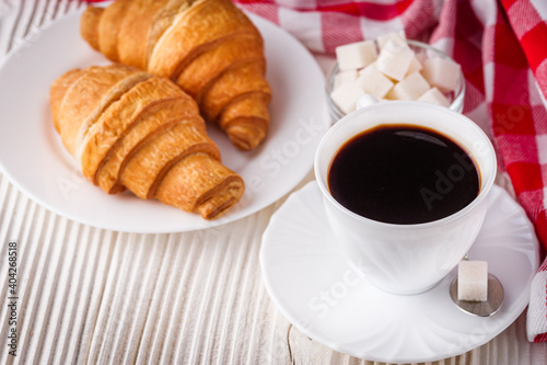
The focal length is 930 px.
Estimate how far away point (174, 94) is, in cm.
55.3
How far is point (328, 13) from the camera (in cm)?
65.7
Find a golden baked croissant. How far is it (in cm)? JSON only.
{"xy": [142, 138], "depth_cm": 53.7}
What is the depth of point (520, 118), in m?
0.569
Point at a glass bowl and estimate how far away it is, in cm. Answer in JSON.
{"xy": [419, 53], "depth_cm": 59.8}
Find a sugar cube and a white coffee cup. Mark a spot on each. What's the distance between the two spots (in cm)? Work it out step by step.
Sugar cube: pixel (356, 55), depth ~ 58.3 cm
White coffee cup: pixel (407, 241), depth ~ 42.4 cm
Difference across the image ~ 10.6 cm
Depth difference = 58.3 - 42.4 = 15.9 cm
Distance = sqrt(difference across the image**2 + depth difference**2) = sqrt(10.6**2 + 15.9**2) = 19.1 cm
